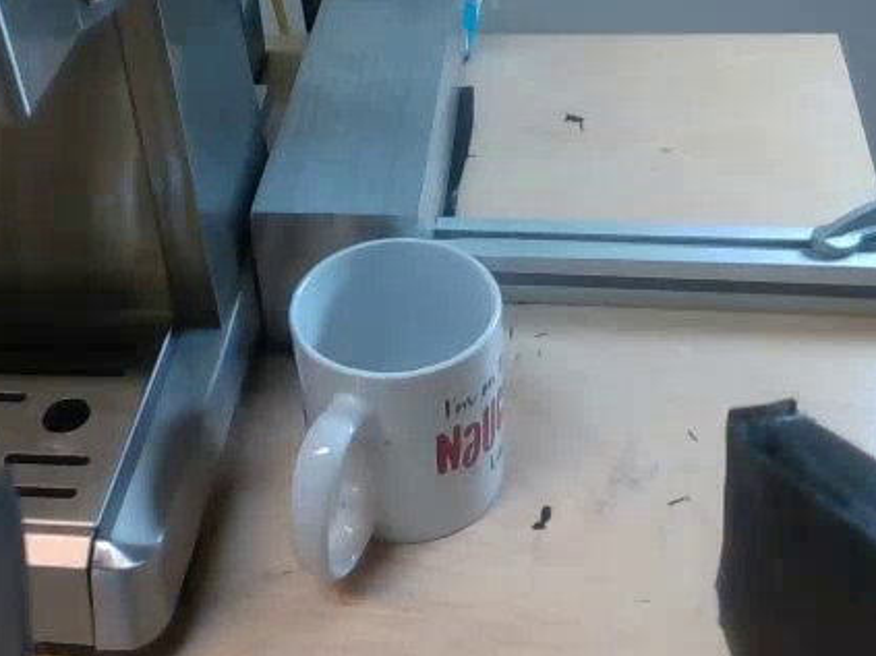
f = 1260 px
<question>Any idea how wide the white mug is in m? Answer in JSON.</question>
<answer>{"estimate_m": 0.077}</answer>
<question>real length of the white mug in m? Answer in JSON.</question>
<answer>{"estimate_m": 0.120}</answer>
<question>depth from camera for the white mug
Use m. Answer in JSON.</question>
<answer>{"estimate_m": 0.521}</answer>
